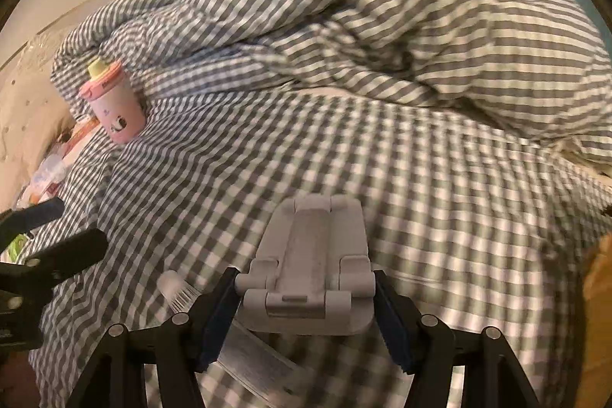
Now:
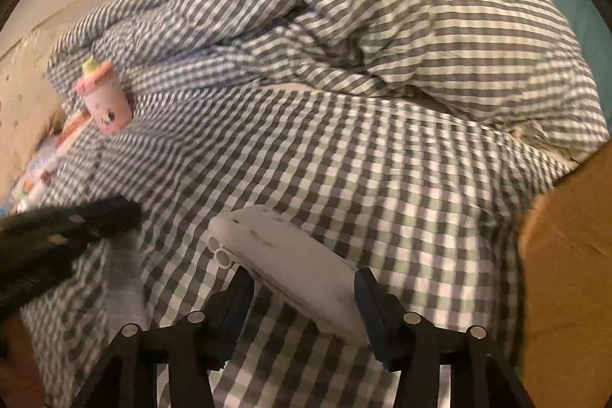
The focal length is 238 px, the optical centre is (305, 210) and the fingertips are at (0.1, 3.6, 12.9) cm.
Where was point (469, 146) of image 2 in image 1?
[524, 168]
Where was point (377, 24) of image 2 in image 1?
[431, 27]
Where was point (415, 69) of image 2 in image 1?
[472, 80]
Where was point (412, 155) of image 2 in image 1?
[473, 177]
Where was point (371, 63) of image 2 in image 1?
[421, 69]
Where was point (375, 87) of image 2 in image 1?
[423, 96]
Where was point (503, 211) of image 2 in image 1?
[559, 240]
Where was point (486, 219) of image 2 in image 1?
[548, 250]
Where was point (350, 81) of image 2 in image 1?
[397, 89]
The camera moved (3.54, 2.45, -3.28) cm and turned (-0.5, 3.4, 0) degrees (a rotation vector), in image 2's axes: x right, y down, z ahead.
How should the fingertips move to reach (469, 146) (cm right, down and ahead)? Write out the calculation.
Match in image 1: (524, 168)
Lens distortion: too large to triangulate
Depth by eye ≈ 21.1 cm
Right of the camera ≈ 18.1 cm
Down from the camera ≈ -7.1 cm
Offset = (right, down, depth) − fingertips = (18.1, -7.1, 21.1) − (0.1, 3.6, 12.9) = (18.0, -10.7, 8.2) cm
Would the fingertips close on that exact spot? no
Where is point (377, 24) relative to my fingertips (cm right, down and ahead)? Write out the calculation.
Match in image 1: (431, 27)
Lens distortion: too large to triangulate
Depth by eye ≈ 19.7 cm
Right of the camera ≈ 8.1 cm
Down from the camera ≈ -21.0 cm
Offset = (right, down, depth) − fingertips = (8.1, -21.0, 19.7) − (0.1, 3.6, 12.9) = (8.0, -24.6, 6.8) cm
Would the fingertips close on that exact spot? no
